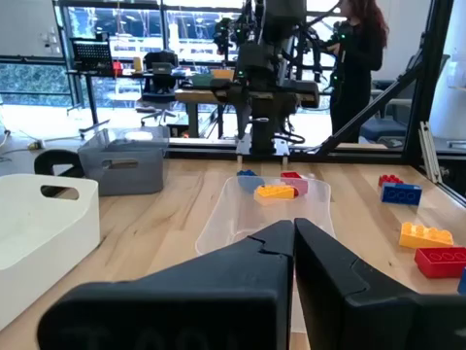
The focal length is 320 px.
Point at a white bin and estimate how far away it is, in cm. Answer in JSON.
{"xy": [23, 234], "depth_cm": 41.4}
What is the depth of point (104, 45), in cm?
351.7
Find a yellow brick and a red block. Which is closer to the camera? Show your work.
Yellow brick: at (418, 237), depth ≈ 43.1 cm
Red block: at (442, 262), depth ≈ 37.5 cm
Compare the depths: 37.5 < 43.1
Closer to the camera: red block
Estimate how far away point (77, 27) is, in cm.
399.1
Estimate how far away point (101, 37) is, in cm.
350.1
